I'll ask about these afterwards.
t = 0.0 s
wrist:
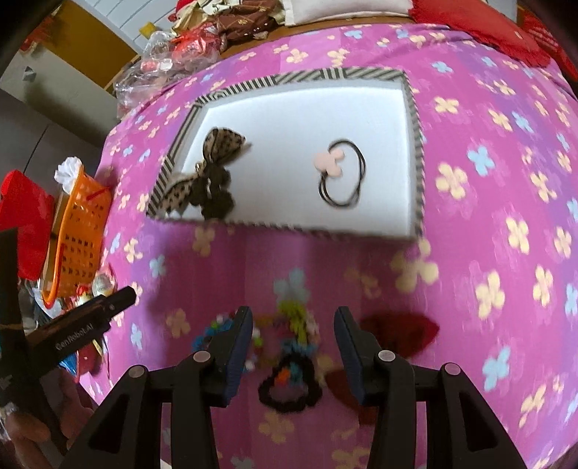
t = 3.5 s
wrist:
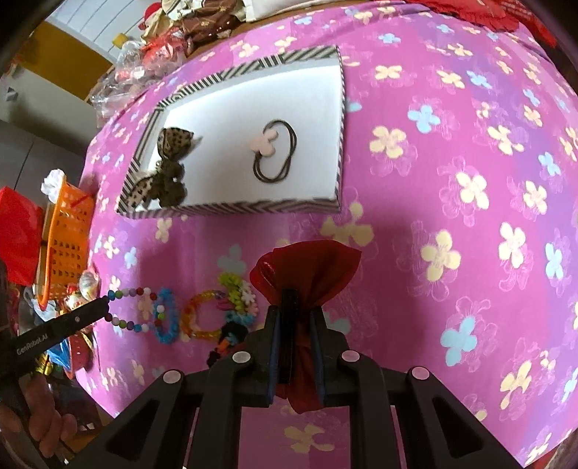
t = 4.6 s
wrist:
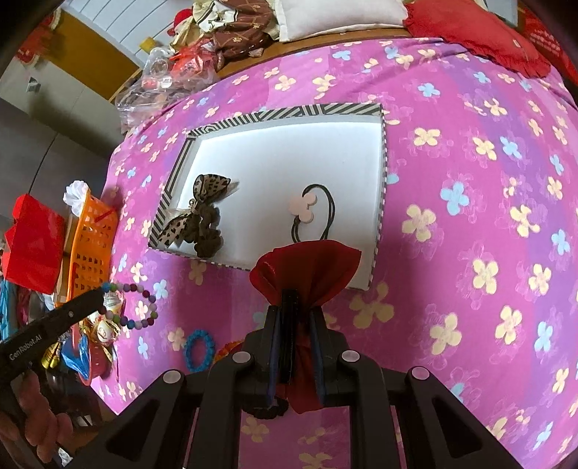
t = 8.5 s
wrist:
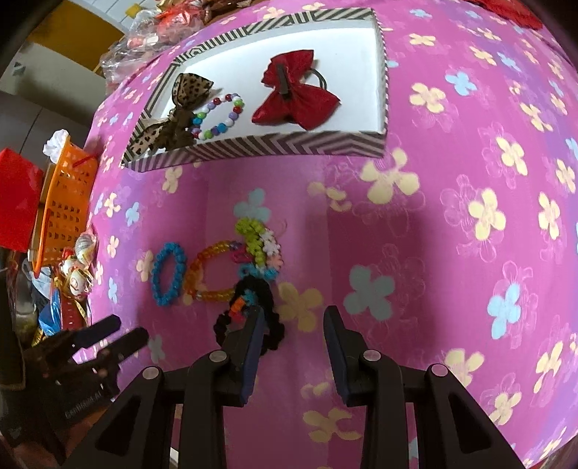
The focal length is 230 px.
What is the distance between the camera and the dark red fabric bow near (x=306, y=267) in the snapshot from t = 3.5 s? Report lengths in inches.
Approx. 4.5 inches
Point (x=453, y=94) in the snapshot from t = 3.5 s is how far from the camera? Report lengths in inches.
Approx. 7.2 inches
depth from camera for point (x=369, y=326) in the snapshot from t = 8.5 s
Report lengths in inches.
Approx. 5.7 inches
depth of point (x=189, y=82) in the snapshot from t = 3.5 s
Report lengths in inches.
Approx. 15.2 inches
